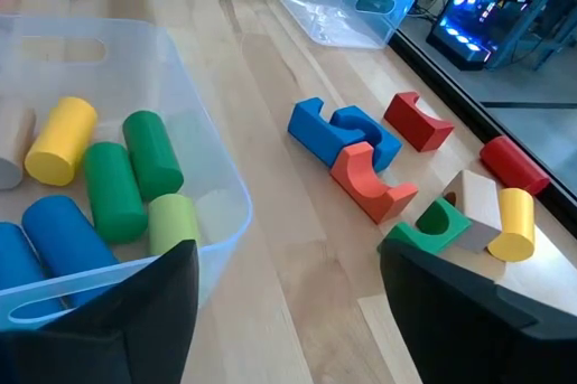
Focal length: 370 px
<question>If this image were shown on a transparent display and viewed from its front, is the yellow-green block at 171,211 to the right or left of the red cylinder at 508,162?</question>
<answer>Left</answer>
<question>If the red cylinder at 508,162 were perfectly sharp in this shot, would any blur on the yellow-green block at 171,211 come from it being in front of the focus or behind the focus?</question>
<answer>In front of the focus</answer>
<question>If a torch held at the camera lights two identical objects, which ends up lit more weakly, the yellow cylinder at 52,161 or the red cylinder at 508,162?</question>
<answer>The red cylinder</answer>
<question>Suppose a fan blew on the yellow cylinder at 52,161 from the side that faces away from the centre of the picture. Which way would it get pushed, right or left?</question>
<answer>Right</answer>
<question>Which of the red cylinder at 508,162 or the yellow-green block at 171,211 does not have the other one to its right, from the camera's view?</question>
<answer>The red cylinder</answer>
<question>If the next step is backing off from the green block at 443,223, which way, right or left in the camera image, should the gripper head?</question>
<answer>Left</answer>
